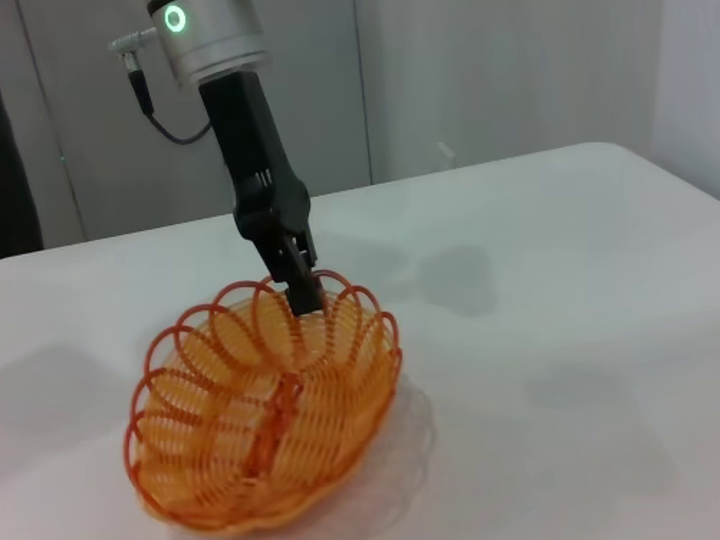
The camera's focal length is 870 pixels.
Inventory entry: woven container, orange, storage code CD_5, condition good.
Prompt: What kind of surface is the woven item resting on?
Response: A smooth white tabletop

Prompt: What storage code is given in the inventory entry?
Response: The storage code is CD_5.

Prompt: Taking the spot at pixel [614, 463] as the closer one, how much farther is the spot at pixel [510, 73]? Answer in millimetres.
Response: Approximately 715 millimeters.

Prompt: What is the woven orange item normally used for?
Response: It is normally used to hold or serve things such as fruit or bread.

Prompt: How far is the basket seen at [263, 395] from me, looking through this camera? Answer in millimetres.
Response: Approximately 509 millimeters.

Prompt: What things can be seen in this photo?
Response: An orange woven basket and a robot arm with a black gripper are in view on a white table.

